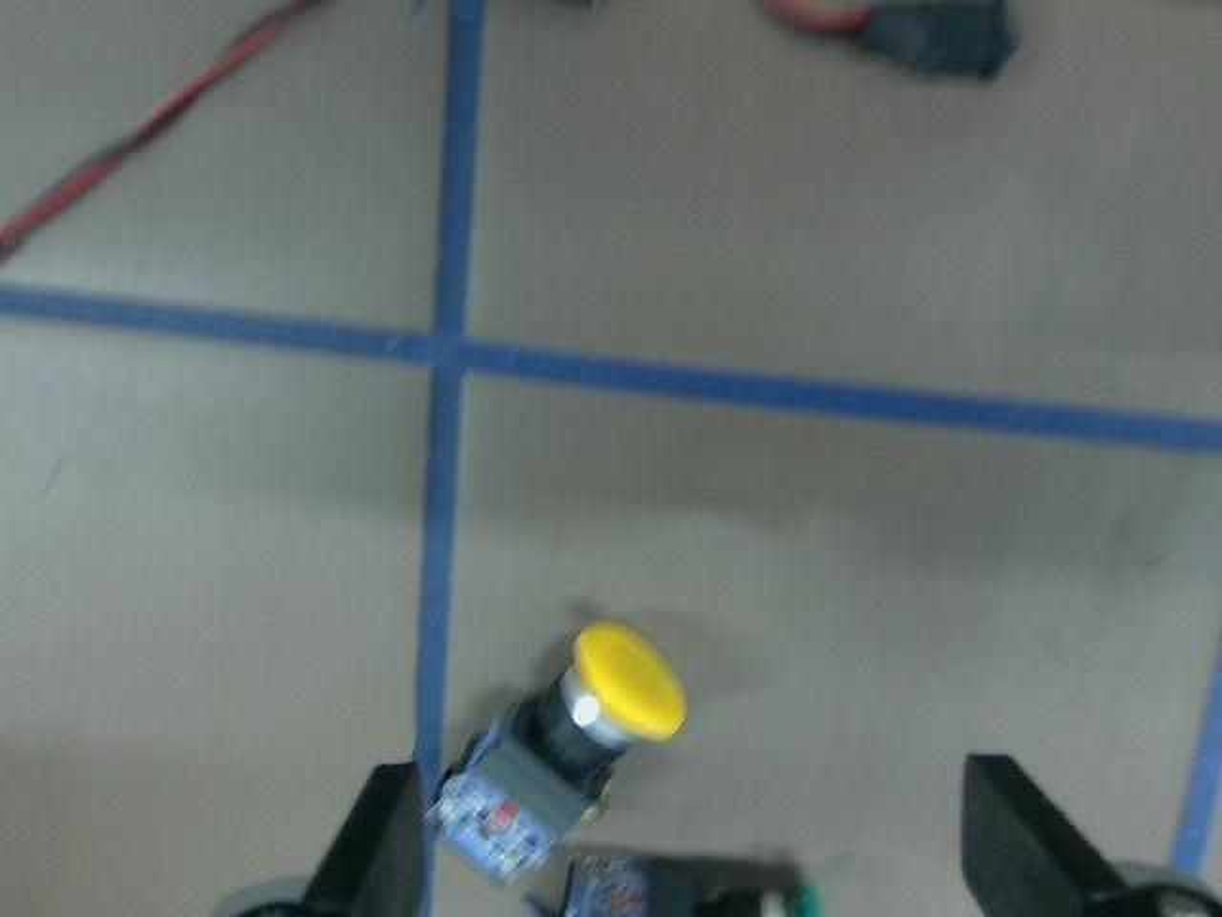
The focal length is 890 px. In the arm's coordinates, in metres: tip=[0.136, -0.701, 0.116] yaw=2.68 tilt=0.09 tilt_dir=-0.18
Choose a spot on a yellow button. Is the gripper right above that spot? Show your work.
Yellow button: at (625, 673)
Going straight down, the gripper lands at: (692, 597)
Offset right in the picture ≈ -0.019 m
Offset up in the picture ≈ -0.015 m
Picture right, in the arm's axes = (cos(yaw), sin(yaw)) = (cos(2.68), sin(2.68)) = (-0.895, 0.445)
Picture up, in the arm's axes = (-sin(yaw), cos(yaw)) = (-0.445, -0.895)
Move = offset right × picture right + offset up × picture up = -0.019 × (-0.895, 0.445) + (-0.015) × (-0.445, -0.895) = (0.024, 0.005) m
New position = tip + move = (0.136, -0.701) + (0.024, 0.005) = (0.160, -0.696) m
Distance to move = √(0.024² + 0.005²) = 0.025 m
Lined up (within 0.02 m)? 0.025 ≥ 0.02, so no
